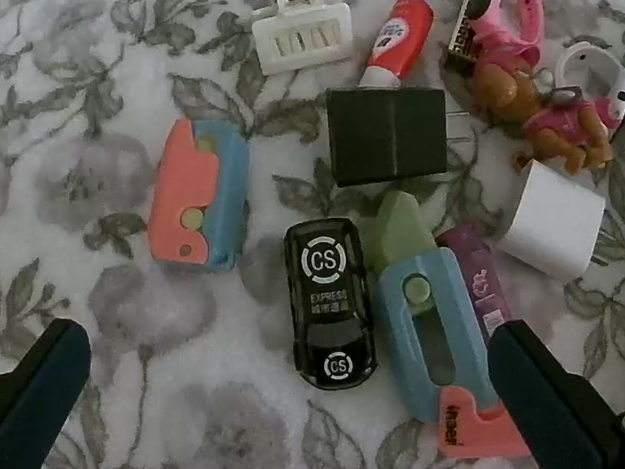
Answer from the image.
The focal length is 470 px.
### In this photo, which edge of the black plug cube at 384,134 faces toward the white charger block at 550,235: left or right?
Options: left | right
right

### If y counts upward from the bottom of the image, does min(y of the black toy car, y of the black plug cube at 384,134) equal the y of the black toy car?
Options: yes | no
yes

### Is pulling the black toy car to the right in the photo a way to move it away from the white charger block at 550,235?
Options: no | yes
no

